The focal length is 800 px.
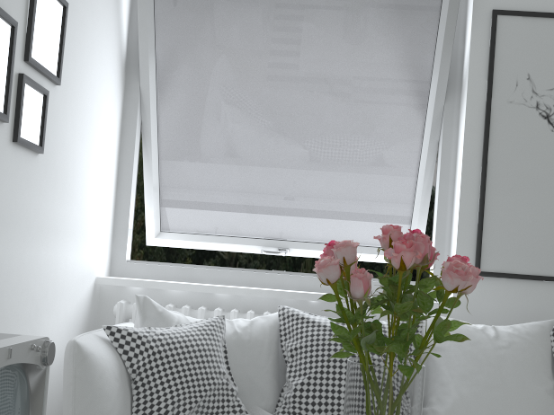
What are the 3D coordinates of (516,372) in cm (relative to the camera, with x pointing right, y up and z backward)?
(80, -55, -264)

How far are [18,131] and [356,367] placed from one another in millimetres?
1198

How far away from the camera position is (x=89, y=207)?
3.02 metres

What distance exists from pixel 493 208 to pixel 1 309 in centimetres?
193

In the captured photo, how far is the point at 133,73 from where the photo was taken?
11.3 feet

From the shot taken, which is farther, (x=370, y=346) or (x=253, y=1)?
(x=253, y=1)

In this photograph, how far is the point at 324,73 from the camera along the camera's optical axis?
3.39m

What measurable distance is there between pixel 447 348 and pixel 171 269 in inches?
48.9

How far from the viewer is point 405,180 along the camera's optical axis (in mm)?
3572

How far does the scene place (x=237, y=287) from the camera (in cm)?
314

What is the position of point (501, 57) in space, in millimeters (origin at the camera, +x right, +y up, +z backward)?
(898, 598, -3239)

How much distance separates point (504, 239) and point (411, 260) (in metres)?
1.77

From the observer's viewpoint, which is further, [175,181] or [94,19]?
[175,181]

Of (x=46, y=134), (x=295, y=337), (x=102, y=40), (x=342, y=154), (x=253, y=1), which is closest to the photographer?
(x=46, y=134)

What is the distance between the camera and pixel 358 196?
3622mm

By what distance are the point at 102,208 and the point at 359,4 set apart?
1.32 m

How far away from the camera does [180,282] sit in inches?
128

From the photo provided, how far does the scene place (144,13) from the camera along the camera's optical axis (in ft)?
10.9

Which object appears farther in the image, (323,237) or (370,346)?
(323,237)

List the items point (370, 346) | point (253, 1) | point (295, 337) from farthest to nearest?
point (253, 1) > point (295, 337) > point (370, 346)

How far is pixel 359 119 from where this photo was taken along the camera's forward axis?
3467 mm

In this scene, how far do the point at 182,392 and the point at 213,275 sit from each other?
0.98 m

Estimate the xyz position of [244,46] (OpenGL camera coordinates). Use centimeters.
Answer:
(-14, 67, -337)
